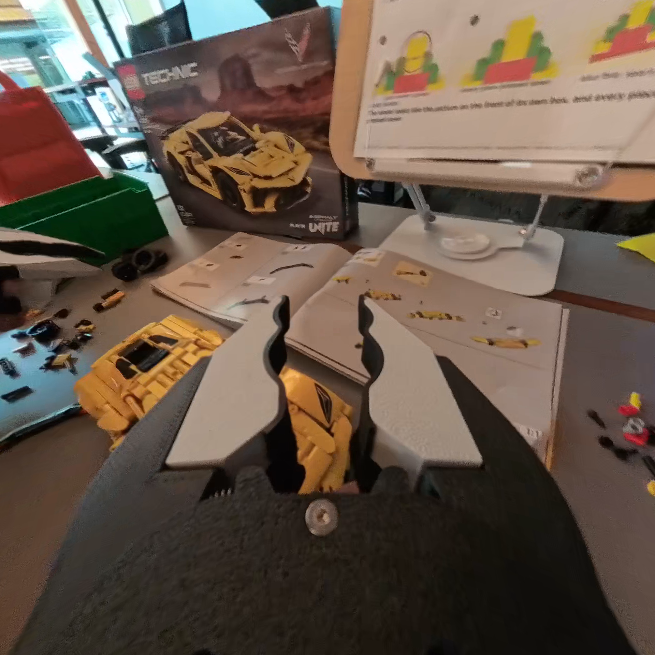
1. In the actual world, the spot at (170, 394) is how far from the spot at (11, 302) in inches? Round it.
The distance is about 14 inches.
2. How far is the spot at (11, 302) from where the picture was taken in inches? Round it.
It's roughly 11 inches from the lens.
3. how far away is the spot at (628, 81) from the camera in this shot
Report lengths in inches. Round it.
8 inches.
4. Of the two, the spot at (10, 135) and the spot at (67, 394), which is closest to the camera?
The spot at (67, 394) is closer to the camera.
